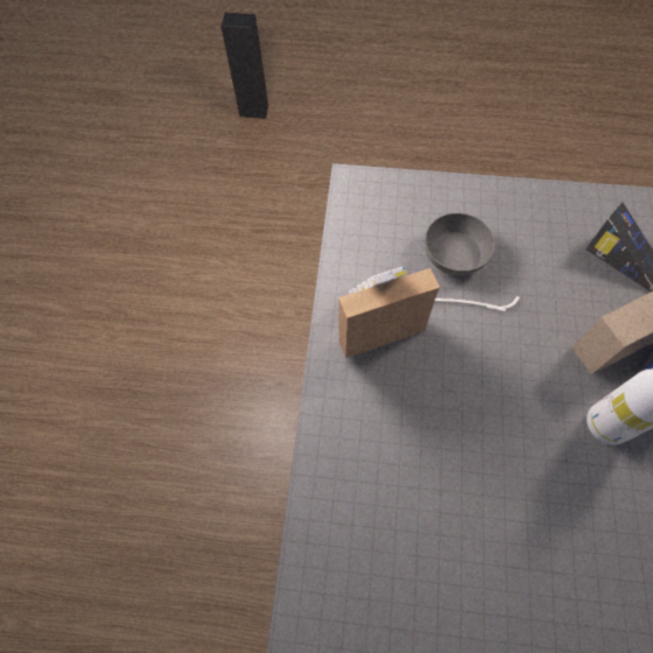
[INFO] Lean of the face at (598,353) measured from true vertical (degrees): 0
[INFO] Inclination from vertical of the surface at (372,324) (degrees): 0
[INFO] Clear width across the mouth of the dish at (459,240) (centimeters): 11
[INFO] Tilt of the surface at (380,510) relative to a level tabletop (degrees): 0
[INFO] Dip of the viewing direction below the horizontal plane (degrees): 65
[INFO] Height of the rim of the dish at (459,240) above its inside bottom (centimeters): 4
